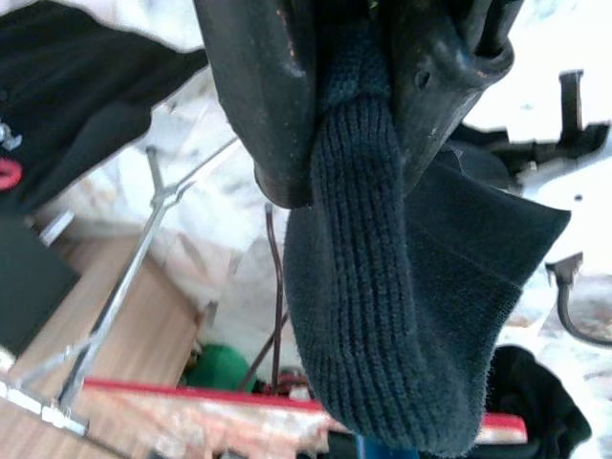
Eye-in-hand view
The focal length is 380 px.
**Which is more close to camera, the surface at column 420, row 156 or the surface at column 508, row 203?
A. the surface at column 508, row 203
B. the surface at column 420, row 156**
B.

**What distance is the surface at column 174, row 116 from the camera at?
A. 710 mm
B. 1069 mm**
B.

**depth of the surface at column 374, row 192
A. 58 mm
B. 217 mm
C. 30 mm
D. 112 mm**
A.

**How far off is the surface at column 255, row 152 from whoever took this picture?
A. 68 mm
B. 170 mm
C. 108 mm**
A.

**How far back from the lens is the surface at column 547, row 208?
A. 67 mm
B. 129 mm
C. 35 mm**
B.

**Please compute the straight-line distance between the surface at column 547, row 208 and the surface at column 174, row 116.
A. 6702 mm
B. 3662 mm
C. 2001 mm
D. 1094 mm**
D.

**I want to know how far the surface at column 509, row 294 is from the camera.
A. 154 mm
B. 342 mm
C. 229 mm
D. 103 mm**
D.

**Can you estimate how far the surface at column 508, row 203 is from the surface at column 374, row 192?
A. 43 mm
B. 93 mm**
B.

